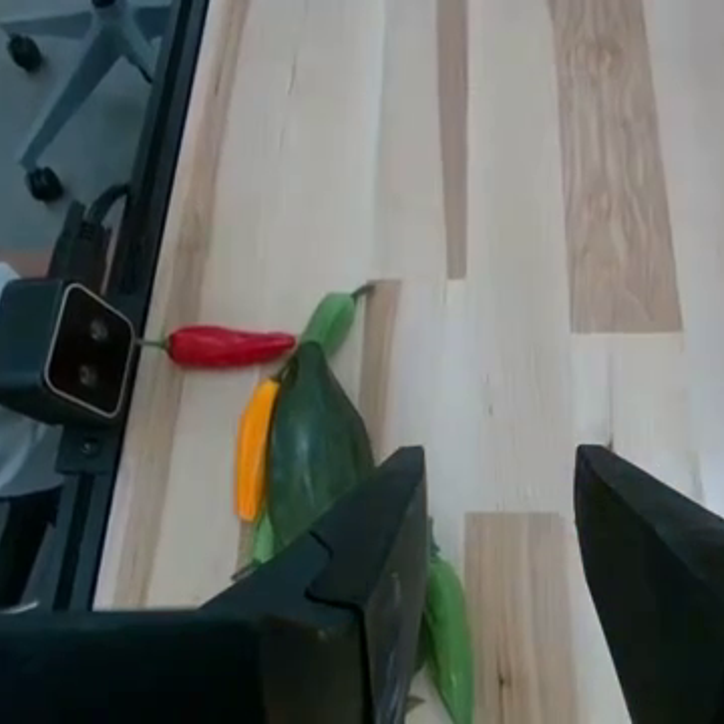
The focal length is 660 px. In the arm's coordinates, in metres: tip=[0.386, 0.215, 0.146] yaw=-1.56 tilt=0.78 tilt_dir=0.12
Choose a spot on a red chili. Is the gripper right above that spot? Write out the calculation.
Red chili: pixel (232, 348)
Where the gripper would land: (513, 574)
Offset right in the image ≈ -0.112 m
Offset up in the image ≈ 0.088 m
Image right, in the arm's axes = (cos(yaw), sin(yaw)) = (cos(-1.56), sin(-1.56)) = (0.011, -1.000)
Image up, in the arm's axes = (-sin(yaw), cos(yaw)) = (1.000, 0.011)
Move = offset right × image right + offset up × image up = -0.112 × (0.011, -1.000) + 0.088 × (1.000, 0.011) = (0.087, 0.113) m
New position = tip + move = (0.386, 0.215) + (0.087, 0.113) = (0.473, 0.328) m
Length of the move = √(0.087² + 0.113²) = 0.143 m
Lined up (within 0.02 m)? 0.143 ≥ 0.02, so no
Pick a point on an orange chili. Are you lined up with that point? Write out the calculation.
Orange chili: pixel (254, 453)
Where the gripper would land: (513, 574)
Offset right in the image ≈ -0.095 m
Offset up in the image ≈ 0.042 m
Image right, in the arm's axes = (cos(yaw), sin(yaw)) = (cos(-1.56), sin(-1.56)) = (0.011, -1.000)
Image up, in the arm's axes = (-sin(yaw), cos(yaw)) = (1.000, 0.011)
Move = offset right × image right + offset up × image up = -0.095 × (0.011, -1.000) + 0.042 × (1.000, 0.011) = (0.041, 0.095) m
New position = tip + move = (0.386, 0.215) + (0.041, 0.095) = (0.427, 0.310) m
Length of the move = √(0.041² + 0.095²) = 0.103 m
Lined up (within 0.02 m)? 0.103 ≥ 0.02, so no
